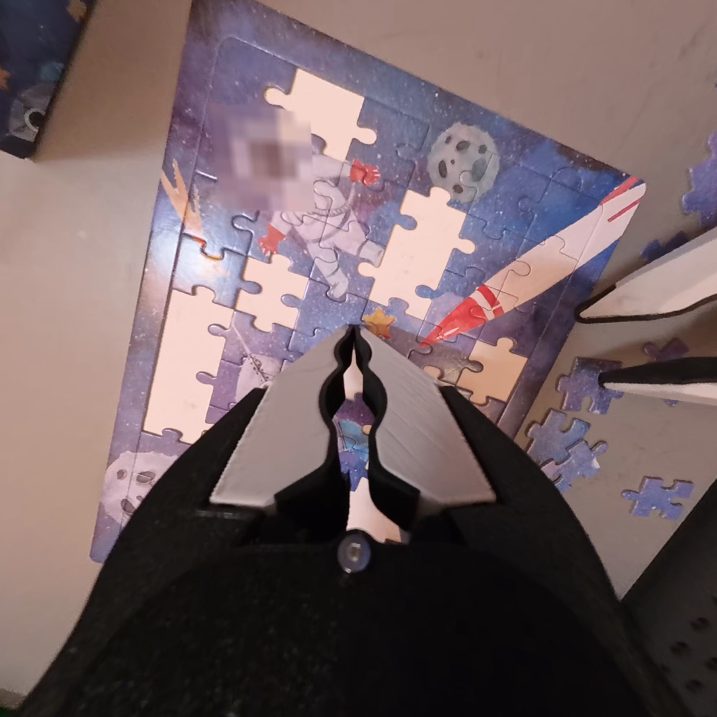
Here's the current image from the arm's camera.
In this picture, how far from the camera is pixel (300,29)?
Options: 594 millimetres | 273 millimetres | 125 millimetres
125 millimetres
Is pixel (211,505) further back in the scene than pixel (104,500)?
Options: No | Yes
No
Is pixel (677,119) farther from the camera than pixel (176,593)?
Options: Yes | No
Yes
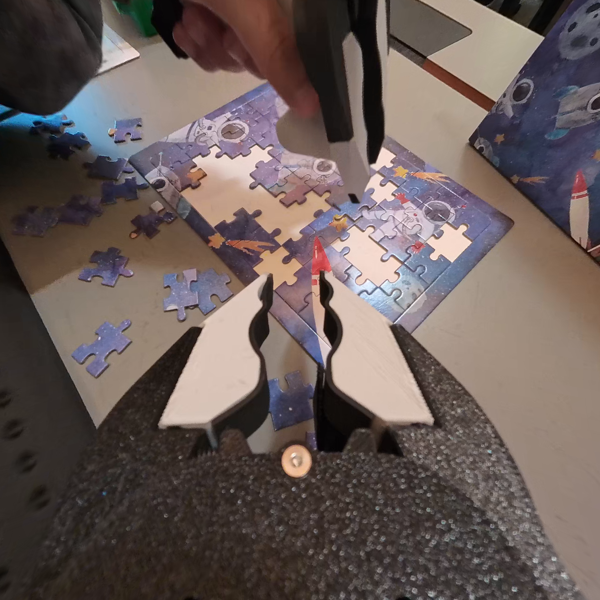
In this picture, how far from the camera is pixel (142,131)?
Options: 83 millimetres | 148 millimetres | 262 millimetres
262 millimetres
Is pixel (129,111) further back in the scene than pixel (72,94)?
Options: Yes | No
Yes
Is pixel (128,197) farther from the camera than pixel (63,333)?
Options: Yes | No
Yes
